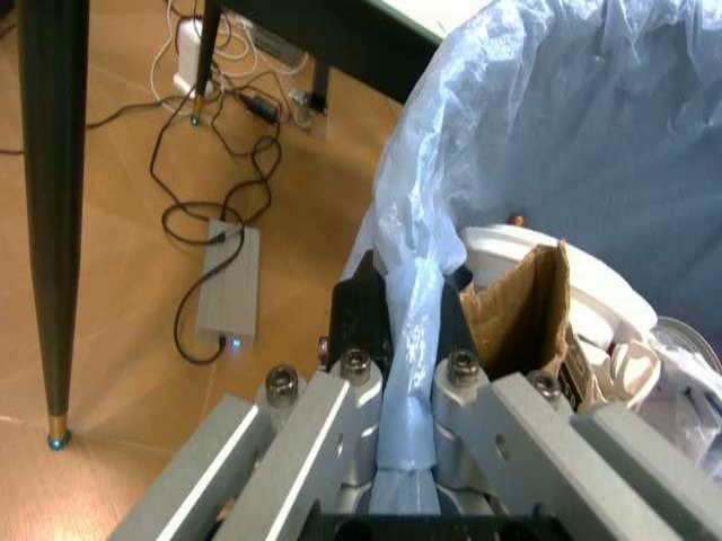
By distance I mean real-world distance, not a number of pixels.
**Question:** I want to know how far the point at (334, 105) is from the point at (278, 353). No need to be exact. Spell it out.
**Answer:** eighty-seven centimetres

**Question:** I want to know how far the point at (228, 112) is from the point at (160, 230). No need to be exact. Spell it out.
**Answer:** forty-four centimetres

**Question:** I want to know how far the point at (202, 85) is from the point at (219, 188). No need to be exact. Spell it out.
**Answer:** twenty-three centimetres

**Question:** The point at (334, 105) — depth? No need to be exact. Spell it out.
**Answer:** one hundred forty-six centimetres

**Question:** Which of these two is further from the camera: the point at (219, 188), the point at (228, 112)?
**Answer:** the point at (228, 112)

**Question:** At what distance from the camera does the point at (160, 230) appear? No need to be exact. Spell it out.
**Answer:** ninety-one centimetres

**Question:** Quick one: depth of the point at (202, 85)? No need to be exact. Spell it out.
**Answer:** one hundred three centimetres

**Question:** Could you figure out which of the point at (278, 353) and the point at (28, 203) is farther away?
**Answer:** the point at (278, 353)

